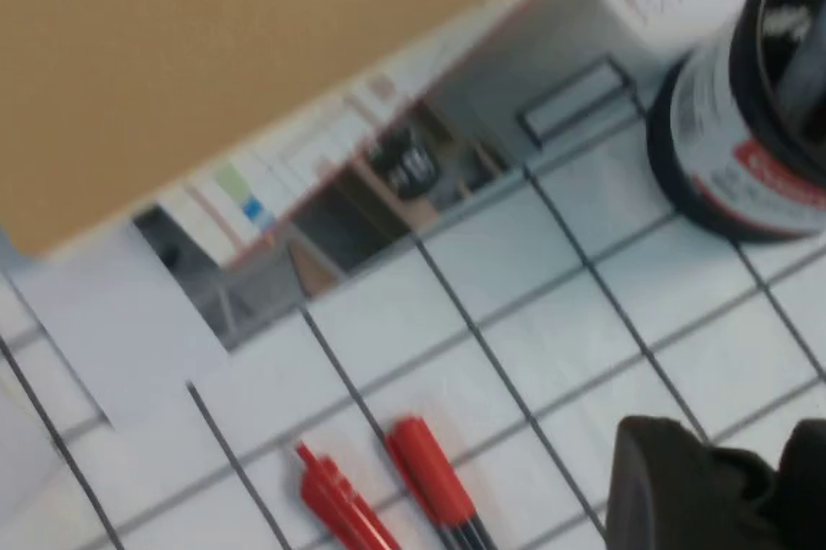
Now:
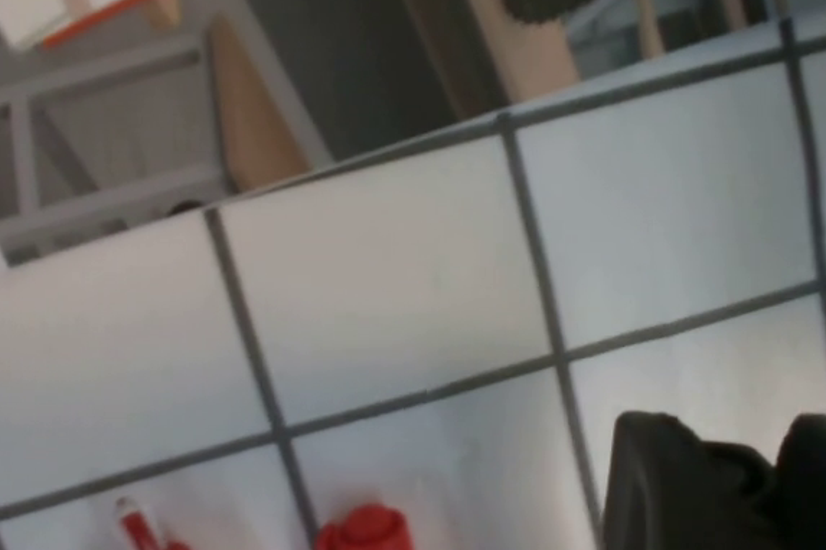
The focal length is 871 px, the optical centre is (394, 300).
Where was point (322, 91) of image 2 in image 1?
[336, 249]
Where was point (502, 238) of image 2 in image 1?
[427, 287]
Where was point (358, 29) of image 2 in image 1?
[344, 222]
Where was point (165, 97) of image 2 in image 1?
[276, 269]
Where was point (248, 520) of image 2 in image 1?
[353, 442]
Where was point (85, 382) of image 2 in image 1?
[270, 394]
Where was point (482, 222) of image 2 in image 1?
[417, 283]
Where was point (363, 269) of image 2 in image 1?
[372, 316]
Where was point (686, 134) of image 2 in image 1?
[492, 224]
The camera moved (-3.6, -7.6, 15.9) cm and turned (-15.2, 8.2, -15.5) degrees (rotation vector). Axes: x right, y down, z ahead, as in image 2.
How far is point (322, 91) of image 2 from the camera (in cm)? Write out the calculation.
Match in image 1: (336, 249)
Lens distortion: small
With the camera's turn undone = (336, 249) rotated by (15.2, -8.2, 15.5) degrees = (253, -26)
Disparity in y = -26 - 91 = -117 px
Pixels from centre = -26 - 300 = -326 px
Depth = (focal length * move down - pixels from centre * move ahead) / disparity = (871 * (-7.6) - (-326) * 15.9) / (-117) = (-6619.6 - (-5183.4)) / (-117) = -1436.2 / (-117) = 12.3 cm
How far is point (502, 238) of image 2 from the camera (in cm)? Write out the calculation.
Match in image 1: (427, 287)
Lens distortion: small
With the camera's turn undone = (427, 287) rotated by (15.2, -8.2, 15.5) degrees = (336, 44)
Disparity in y = 44 - 238 = -194 px
Pixels from centre = 44 - 300 = -256 px
Depth = (focal length * move down - pixels from centre * move ahead) / disparity = (871 * (-7.6) - (-256) * 15.9) / (-194) = (-6619.6 - (-4070.4)) / (-194) = -2549.2 / (-194) = 13.1 cm
